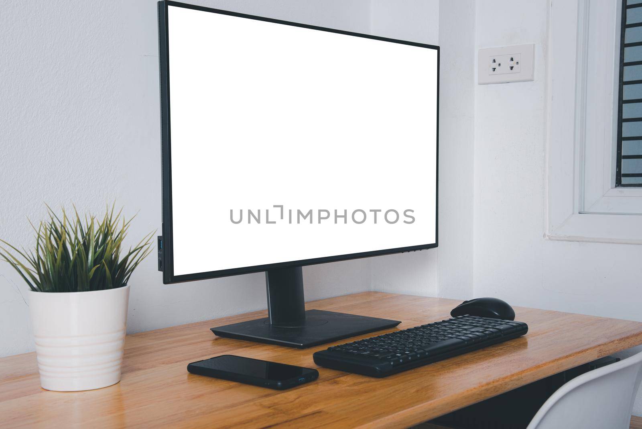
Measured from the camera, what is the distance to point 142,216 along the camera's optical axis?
3.85 feet

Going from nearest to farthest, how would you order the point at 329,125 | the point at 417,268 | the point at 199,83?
the point at 199,83, the point at 329,125, the point at 417,268

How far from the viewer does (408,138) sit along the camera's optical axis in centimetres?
130

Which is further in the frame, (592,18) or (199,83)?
(592,18)

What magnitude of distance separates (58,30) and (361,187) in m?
0.60

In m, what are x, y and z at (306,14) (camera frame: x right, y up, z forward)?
(-0.03, 0.48, 1.51)

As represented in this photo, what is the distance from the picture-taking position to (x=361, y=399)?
0.73m

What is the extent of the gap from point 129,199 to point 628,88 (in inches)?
45.2

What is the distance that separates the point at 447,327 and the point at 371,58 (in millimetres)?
530

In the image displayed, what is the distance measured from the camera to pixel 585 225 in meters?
1.48

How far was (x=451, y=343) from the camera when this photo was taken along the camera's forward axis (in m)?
0.94

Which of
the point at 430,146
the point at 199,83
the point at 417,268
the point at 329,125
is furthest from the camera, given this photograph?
the point at 417,268

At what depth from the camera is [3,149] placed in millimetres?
977

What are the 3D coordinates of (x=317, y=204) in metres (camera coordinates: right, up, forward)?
(-0.01, 0.02, 1.11)

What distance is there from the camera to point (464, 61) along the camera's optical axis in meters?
1.62

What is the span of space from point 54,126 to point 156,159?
202 millimetres

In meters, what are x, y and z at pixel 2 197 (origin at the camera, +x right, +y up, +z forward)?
(-0.50, 0.03, 0.98)

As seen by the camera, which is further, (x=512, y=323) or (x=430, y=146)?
(x=430, y=146)

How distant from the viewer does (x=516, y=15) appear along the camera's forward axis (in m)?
1.58

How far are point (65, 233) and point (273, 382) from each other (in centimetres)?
34

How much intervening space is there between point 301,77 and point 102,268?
49cm

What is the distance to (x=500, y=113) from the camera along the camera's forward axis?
1.61 m

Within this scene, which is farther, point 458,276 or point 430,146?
point 458,276
